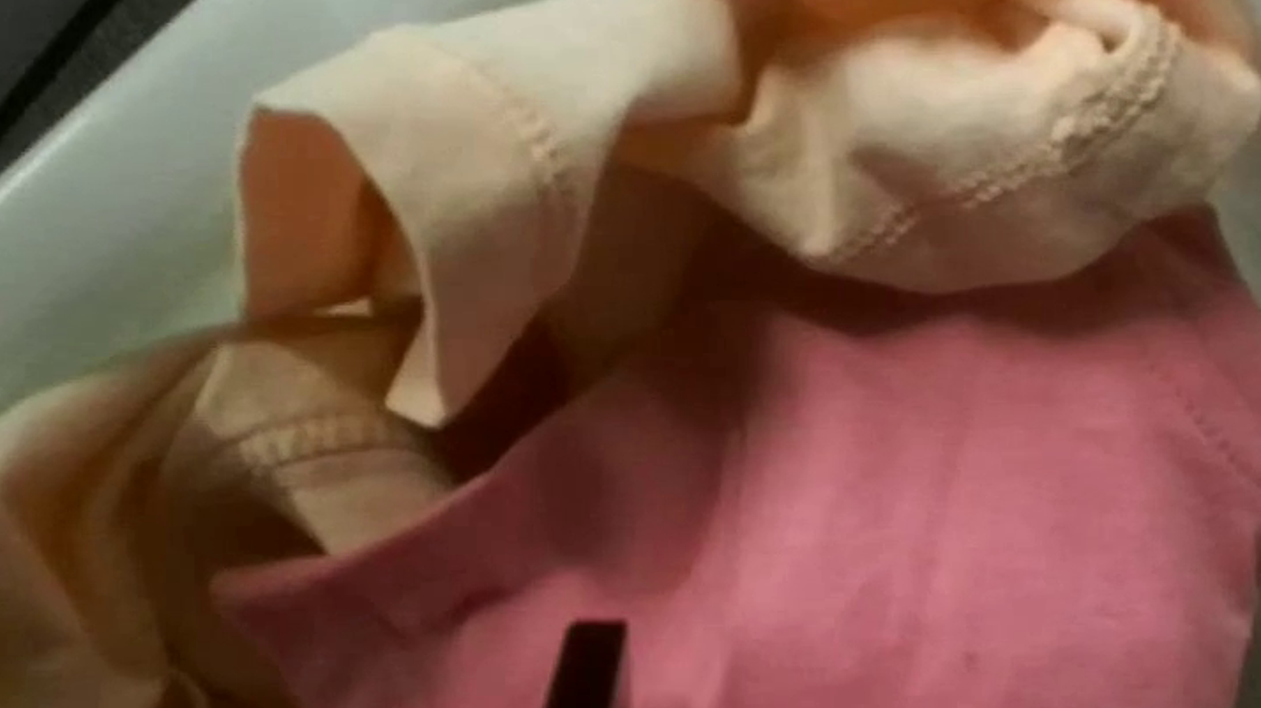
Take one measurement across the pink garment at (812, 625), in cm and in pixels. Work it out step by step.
Physical span ≈ 13.4 cm
Opposite edges: (292, 690), (1259, 570)
Span in the image = √((1259 - 292)² + (690 - 570)²) = 974 px
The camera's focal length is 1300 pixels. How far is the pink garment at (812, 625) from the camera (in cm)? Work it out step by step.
Distance = focal length × physical span / span in the image = 1300 × 13.4 / 974 = 17.9 cm
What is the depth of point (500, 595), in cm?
18.2
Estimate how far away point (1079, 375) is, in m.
0.17
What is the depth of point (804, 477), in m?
0.17
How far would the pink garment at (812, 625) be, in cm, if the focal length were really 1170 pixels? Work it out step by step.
Distance = focal length × physical span / span in the image = 1170 × 13.4 / 974 = 16.1 cm
